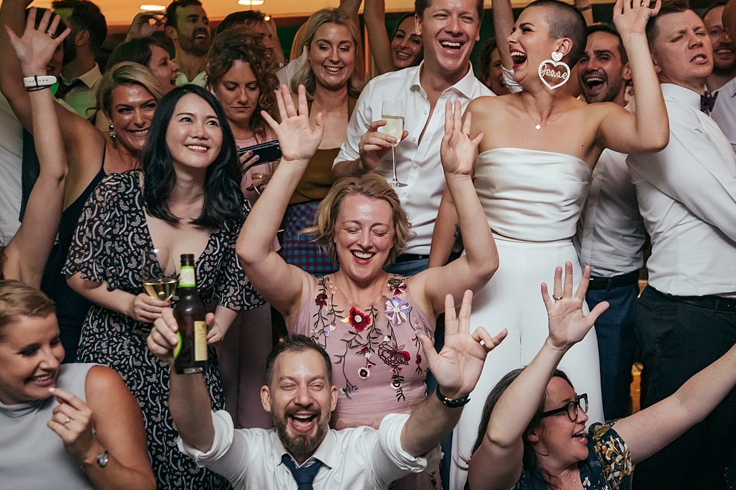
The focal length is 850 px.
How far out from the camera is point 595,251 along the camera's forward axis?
297cm

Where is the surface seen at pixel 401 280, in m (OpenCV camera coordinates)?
(0.10, 0.10, 2.46)

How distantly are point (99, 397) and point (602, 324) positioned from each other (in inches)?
66.4

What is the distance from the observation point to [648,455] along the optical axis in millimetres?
2183

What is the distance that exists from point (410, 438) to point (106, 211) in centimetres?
115

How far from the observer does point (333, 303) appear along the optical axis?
2398 millimetres

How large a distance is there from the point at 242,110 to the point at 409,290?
124 centimetres

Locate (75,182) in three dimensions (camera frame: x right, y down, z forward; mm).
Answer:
(-976, -208, 2892)

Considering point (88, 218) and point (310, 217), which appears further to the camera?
point (310, 217)

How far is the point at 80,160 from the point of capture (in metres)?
2.89

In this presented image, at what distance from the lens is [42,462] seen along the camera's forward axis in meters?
2.10

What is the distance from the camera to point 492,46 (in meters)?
4.14

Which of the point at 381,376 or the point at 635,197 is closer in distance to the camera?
the point at 381,376

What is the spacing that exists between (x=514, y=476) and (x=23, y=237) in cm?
163

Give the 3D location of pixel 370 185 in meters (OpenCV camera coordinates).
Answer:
(0.01, -0.17, 2.44)

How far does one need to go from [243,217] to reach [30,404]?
818 millimetres

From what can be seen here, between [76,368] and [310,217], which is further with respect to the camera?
[310,217]

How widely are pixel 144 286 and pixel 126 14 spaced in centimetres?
603

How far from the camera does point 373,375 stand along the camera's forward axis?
2344 mm

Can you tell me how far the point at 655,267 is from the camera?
107 inches

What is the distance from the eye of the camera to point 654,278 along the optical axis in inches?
107
